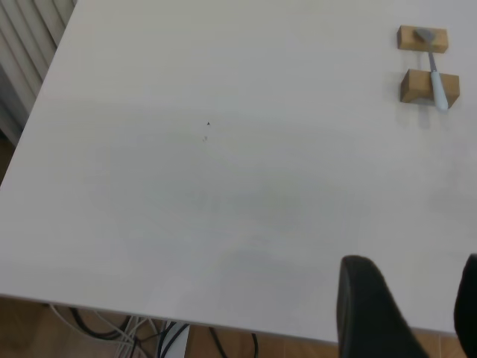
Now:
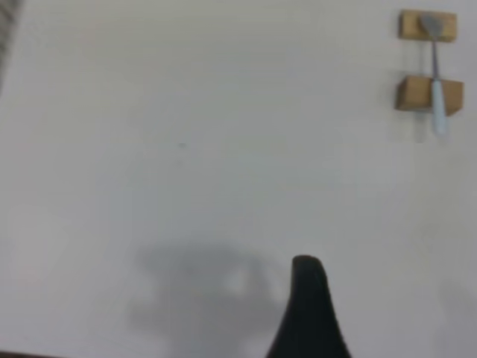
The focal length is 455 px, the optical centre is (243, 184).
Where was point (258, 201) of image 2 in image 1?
[276, 174]
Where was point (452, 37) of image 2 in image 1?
[445, 47]
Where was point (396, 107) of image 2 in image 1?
[400, 100]
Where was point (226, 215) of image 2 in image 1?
[246, 185]
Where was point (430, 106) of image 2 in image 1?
[431, 91]
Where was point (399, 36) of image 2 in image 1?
[398, 47]
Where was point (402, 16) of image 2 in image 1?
[400, 31]
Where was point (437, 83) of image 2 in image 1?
[436, 72]
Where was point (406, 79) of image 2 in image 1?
[408, 72]
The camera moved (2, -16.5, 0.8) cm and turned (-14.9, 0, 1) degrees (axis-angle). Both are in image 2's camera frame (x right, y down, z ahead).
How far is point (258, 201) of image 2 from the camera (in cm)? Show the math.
Match in image 1: (276, 174)
Lens distortion: small
With the camera's turn undone = (276, 174) rotated by (14.9, 0, -1) degrees = (276, 52)
Disparity in y = 52 - 201 = -149 px
Pixels from centre = 52 - 184 = -132 px
Depth = (focal length * move down - pixels from centre * move ahead) / disparity = (455 * (-16.5) - (-132) * 0.8) / (-149) = (-7507.5 - (-105.6)) / (-149) = -7401.9 / (-149) = 49.7 cm
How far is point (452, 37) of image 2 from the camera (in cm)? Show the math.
Match in image 1: (445, 47)
Lens distortion: small
With the camera's turn undone = (445, 47) rotated by (14.9, 0, -1) degrees = (467, -101)
Disparity in y = -101 - 37 = -138 px
Pixels from centre = -101 - 184 = -285 px
Depth = (focal length * move down - pixels from centre * move ahead) / disparity = (455 * (-16.5) - (-285) * 0.8) / (-138) = (-7507.5 - (-228)) / (-138) = -7279.5 / (-138) = 52.8 cm
